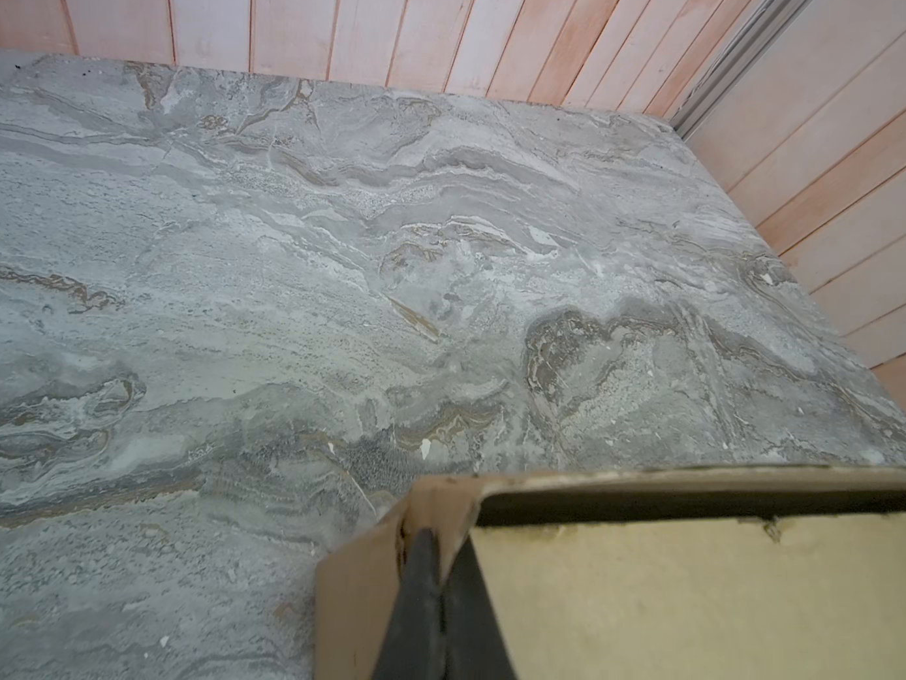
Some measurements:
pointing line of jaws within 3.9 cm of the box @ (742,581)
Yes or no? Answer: no
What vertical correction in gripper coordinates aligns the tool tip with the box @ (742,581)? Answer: down: 3.6 cm
